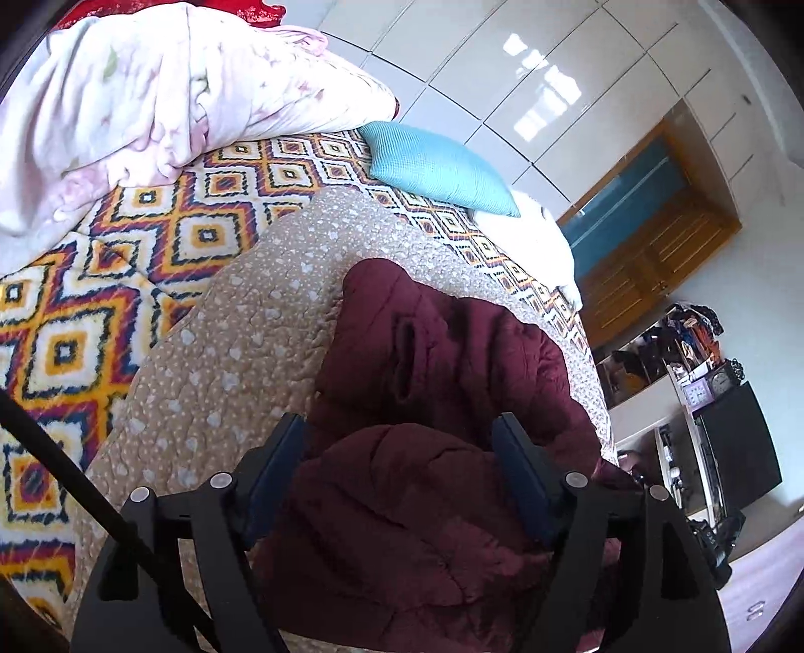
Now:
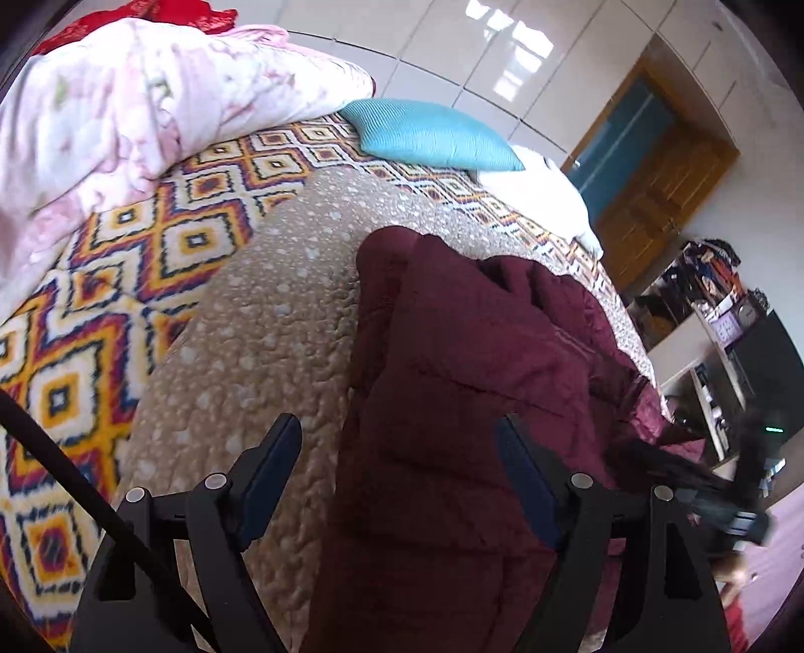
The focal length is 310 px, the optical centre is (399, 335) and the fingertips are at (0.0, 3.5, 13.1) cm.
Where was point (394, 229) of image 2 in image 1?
[381, 260]
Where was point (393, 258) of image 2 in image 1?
[375, 285]
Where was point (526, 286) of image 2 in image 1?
[487, 331]
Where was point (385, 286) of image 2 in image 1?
[363, 309]
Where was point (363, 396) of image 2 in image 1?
[326, 399]
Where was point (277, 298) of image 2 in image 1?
[269, 303]
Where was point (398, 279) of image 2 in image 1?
[376, 304]
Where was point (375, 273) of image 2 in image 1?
[357, 296]
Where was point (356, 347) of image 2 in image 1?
[328, 357]
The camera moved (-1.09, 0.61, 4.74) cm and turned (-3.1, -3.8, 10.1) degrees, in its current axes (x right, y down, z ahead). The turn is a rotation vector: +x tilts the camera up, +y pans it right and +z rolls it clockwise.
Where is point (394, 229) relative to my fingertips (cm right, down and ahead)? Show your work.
In image 1: (381, 260)
Lens distortion: too large to triangulate
Depth ≈ 29.3 cm
Right of the camera ≈ -0.5 cm
Down from the camera ≈ -10.4 cm
Offset = (right, down, depth) - fingertips = (-0.5, -10.4, 29.3) - (0.0, 3.5, 13.1) = (-0.5, -13.9, 16.2) cm
If I closed now, would that point be between the fingertips? no
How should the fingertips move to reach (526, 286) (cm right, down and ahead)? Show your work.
In image 1: (487, 331)
Lens distortion: too large to triangulate
Depth ≈ 32.6 cm
Right of the camera ≈ 14.3 cm
Down from the camera ≈ -5.5 cm
Offset = (right, down, depth) - fingertips = (14.3, -5.5, 32.6) - (0.0, 3.5, 13.1) = (14.3, -9.0, 19.5) cm
If I closed now, would that point be between the fingertips? no
